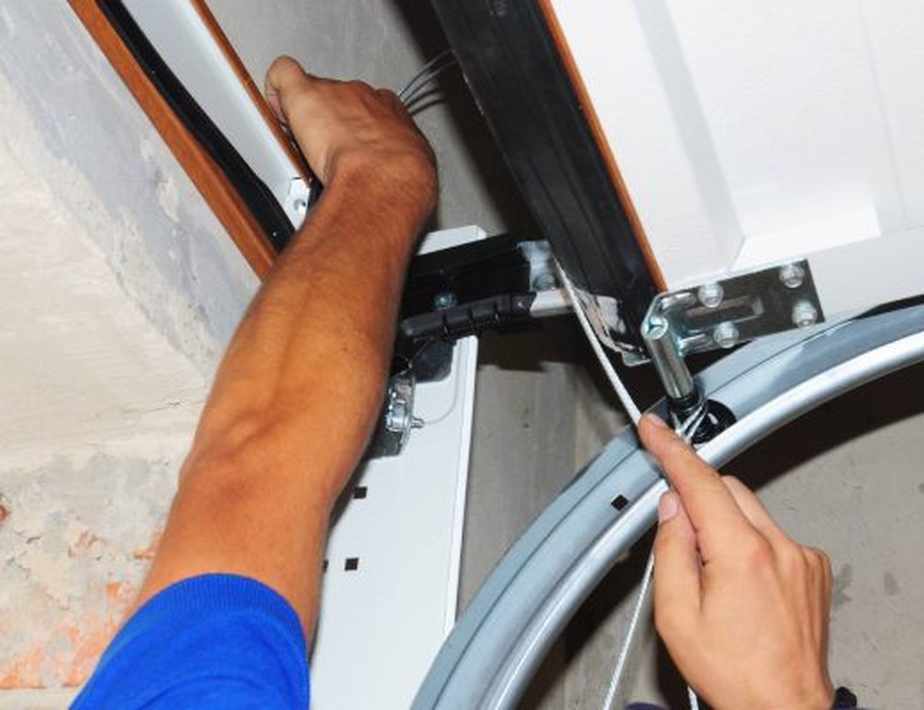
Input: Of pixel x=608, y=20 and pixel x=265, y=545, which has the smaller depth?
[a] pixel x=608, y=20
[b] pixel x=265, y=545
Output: [a]
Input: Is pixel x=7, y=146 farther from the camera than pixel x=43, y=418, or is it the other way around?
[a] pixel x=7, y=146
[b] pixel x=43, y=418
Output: [b]
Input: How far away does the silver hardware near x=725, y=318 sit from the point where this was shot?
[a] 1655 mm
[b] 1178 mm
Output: [b]
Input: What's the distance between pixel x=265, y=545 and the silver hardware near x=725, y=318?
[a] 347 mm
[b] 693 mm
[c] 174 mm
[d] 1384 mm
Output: [a]
